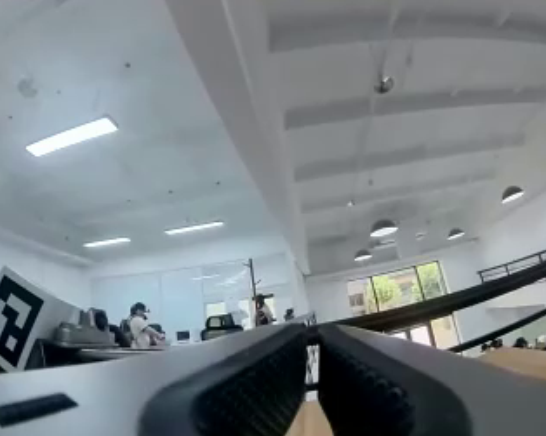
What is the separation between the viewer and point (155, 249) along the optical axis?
645.4 centimetres

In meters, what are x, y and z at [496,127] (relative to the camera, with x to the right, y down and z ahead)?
(4.659, -1.872, 4.153)

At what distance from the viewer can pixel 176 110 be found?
11.130ft

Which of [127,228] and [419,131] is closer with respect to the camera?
[419,131]

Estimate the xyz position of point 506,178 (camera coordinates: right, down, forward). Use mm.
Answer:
(5976, -952, 5150)

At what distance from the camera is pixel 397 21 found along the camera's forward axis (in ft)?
7.498

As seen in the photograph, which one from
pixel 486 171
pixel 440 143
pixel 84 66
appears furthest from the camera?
pixel 486 171

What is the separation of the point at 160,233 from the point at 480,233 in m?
8.925

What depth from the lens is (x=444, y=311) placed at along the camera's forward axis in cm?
98.8

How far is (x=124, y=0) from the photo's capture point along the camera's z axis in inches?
74.64

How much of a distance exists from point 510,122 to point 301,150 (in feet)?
14.904

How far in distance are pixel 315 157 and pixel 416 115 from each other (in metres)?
2.000

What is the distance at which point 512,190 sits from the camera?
13.131 ft

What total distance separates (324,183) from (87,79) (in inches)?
177.32

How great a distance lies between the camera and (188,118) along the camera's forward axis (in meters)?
3.579

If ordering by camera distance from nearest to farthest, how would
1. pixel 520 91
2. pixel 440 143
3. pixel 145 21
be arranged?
pixel 145 21
pixel 520 91
pixel 440 143

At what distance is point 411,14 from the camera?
7.120 ft

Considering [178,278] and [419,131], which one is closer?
[419,131]

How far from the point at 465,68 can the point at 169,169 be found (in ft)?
17.038

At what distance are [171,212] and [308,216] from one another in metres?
3.361

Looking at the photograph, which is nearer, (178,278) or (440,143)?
(440,143)

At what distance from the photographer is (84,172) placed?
438.0 cm

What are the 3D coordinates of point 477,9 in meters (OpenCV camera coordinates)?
(2.303, -2.438, 1.955)
